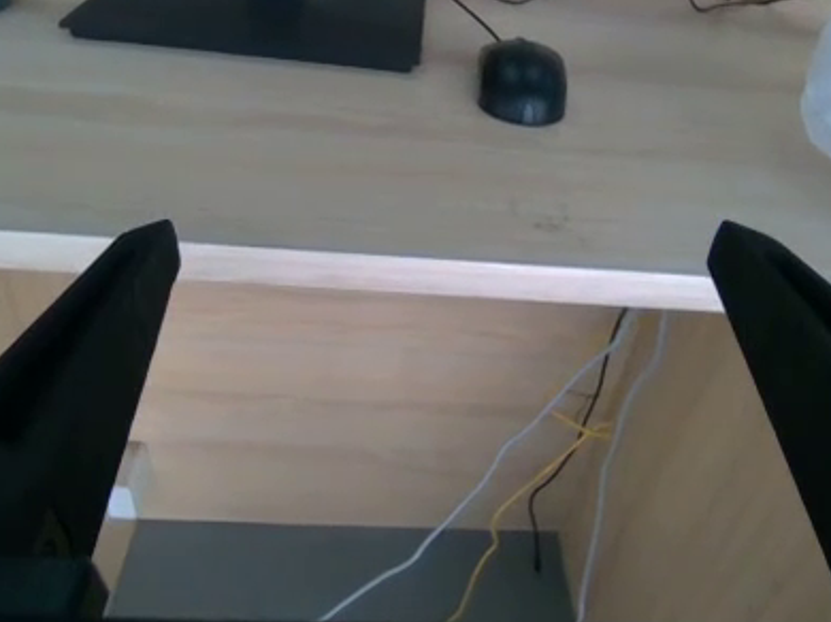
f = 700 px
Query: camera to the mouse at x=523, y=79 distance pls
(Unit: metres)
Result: approx. 0.386 metres
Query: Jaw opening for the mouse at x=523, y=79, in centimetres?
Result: approx. 4.8 centimetres
